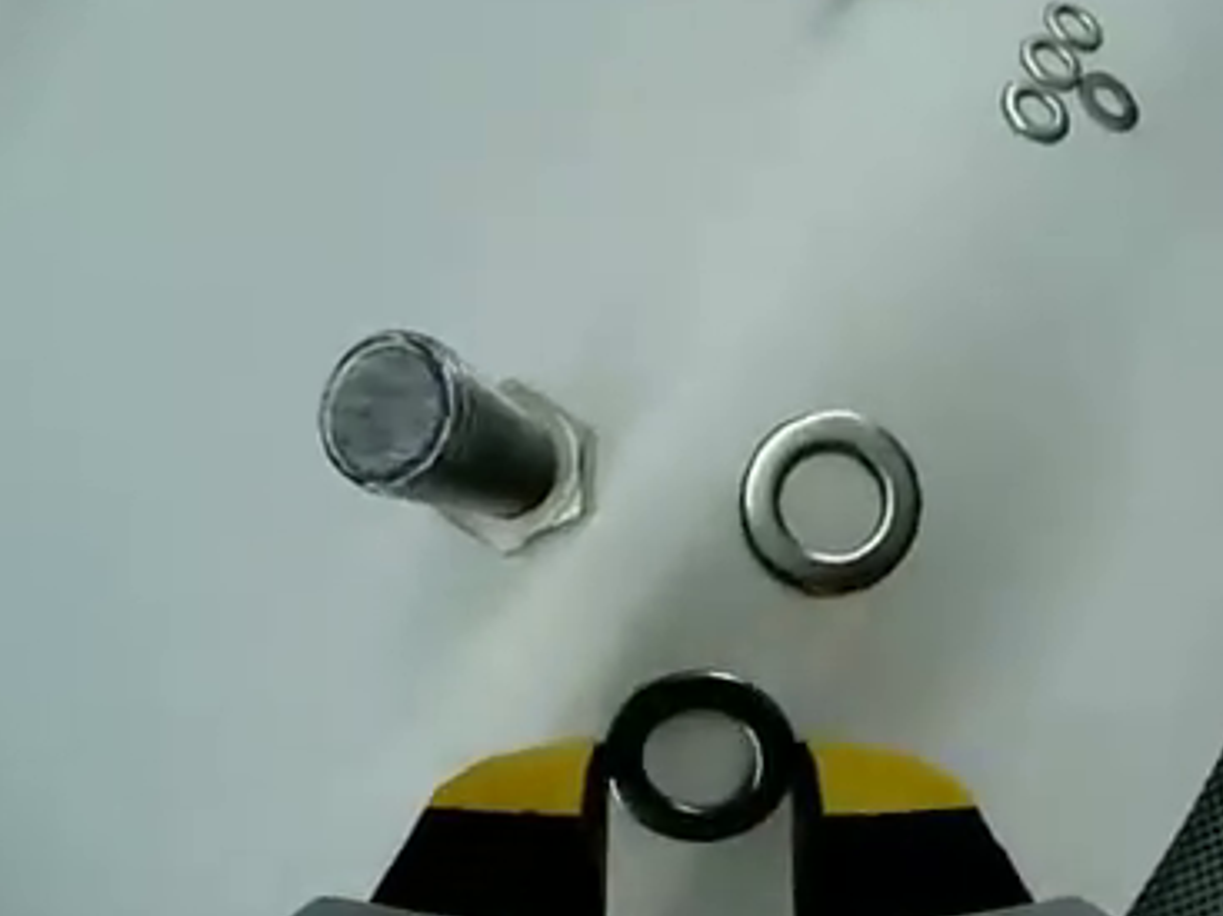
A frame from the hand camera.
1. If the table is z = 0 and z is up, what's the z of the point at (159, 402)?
0.0 cm
